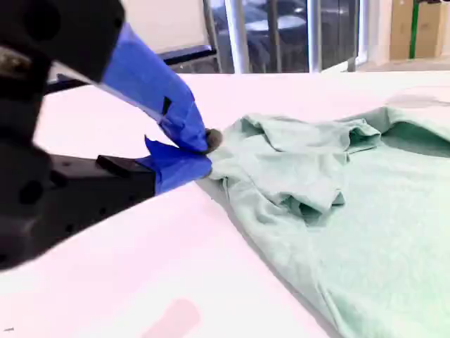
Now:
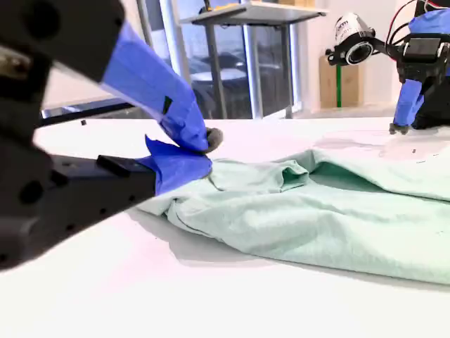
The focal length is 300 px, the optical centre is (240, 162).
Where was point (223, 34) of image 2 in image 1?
out of view
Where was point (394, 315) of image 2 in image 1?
out of view
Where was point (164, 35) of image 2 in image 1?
out of view
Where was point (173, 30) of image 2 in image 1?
out of view
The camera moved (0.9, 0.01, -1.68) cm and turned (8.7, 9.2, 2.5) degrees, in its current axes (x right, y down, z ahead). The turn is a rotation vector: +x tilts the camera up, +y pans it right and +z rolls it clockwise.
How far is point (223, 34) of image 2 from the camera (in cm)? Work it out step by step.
In image 1: out of view, so can't triangulate
Depth by eye ≈ 216.1 cm
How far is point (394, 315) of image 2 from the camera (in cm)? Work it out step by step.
In image 1: out of view, so can't triangulate
Depth by eye ≈ 14.0 cm
